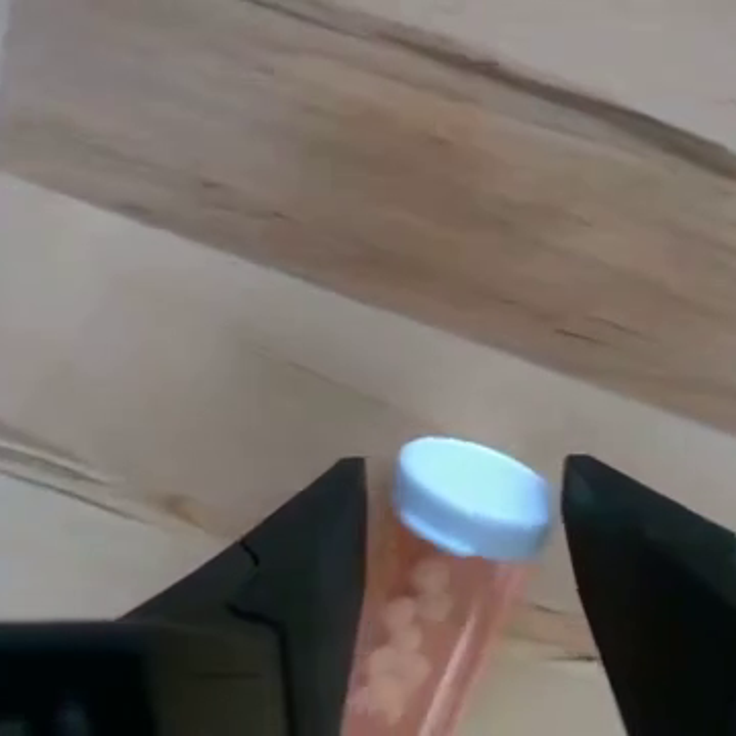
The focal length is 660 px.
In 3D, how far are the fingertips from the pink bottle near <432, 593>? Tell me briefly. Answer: Estimated at 22 mm.
